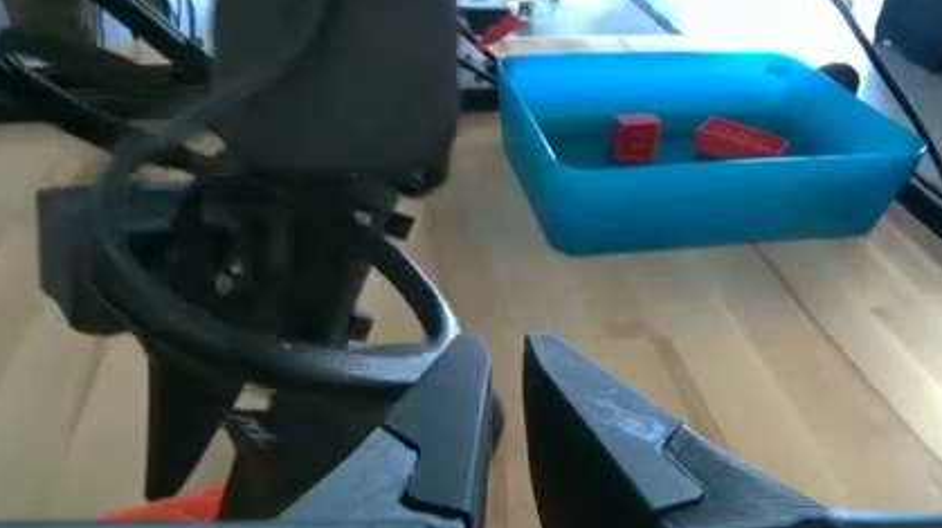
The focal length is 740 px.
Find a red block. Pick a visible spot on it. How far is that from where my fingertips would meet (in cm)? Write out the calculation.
Where the fingertips would meet: at (523, 374), depth: about 10.9 cm
Red block: at (729, 140), depth: about 55.9 cm
Forward = object depth - fingertip depth = 55.9 - 10.9 = 45.0 cm
Right of the fingertips: about 20.2 cm
Down from the fingertips: about -10.2 cm
Total distance = sqrt(forward^2 + right^2 + down^2) = sqrt(45.0^2 + 20.2^2 + (-10.2)^2) = 50.4 cm
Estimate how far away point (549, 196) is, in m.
0.459
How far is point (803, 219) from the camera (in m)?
0.482
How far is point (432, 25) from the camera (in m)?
0.167
